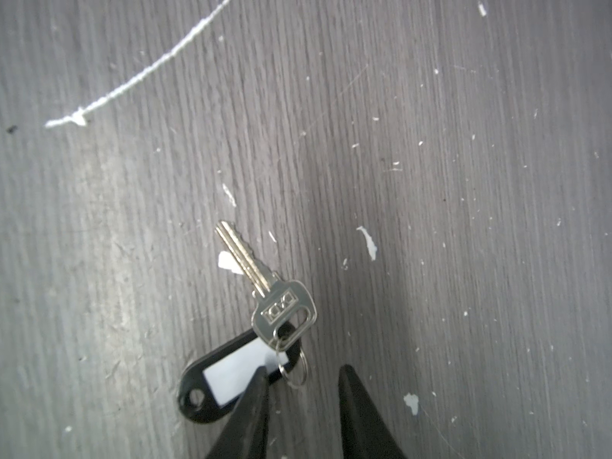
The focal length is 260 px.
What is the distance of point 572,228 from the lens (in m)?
0.153

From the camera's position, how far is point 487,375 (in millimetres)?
132

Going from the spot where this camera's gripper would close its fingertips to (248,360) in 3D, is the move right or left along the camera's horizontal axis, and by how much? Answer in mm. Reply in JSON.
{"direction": "left", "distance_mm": 24}

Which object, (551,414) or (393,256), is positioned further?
(551,414)

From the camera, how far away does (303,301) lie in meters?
0.106

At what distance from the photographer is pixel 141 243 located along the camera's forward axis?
91 mm

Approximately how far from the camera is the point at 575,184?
0.154 meters

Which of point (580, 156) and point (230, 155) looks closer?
point (230, 155)

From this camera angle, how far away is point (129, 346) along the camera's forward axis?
0.090 metres

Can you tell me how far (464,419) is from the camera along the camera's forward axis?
0.418ft

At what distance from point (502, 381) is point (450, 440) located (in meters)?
0.041

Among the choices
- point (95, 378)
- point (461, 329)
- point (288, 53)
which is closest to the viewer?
point (95, 378)

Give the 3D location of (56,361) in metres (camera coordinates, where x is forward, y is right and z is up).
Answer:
(0.084, -0.081, -0.040)

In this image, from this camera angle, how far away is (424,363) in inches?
4.79

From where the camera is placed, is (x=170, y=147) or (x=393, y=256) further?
(x=393, y=256)

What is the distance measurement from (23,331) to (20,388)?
1.7 centimetres

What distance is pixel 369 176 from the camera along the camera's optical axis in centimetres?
11.7

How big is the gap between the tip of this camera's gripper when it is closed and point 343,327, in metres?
0.025

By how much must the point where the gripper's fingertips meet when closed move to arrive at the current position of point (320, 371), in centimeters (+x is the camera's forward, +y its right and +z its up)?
(1.2, 0.4, -0.4)

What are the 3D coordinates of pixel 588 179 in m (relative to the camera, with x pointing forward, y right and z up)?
(0.157, 0.176, 0.029)

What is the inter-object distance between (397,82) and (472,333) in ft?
0.403

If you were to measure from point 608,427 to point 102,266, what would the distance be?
0.947 feet

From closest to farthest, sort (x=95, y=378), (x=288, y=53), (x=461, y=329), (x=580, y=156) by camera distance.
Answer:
(x=95, y=378) < (x=288, y=53) < (x=461, y=329) < (x=580, y=156)

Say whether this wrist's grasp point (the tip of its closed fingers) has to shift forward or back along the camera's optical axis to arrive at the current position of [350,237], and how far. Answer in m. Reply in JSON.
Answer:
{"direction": "forward", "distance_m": 0.018}

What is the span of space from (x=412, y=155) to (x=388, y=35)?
53 mm

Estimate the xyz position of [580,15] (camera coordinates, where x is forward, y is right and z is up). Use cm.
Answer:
(15.8, 17.0, 12.3)

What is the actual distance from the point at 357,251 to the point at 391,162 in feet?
0.140
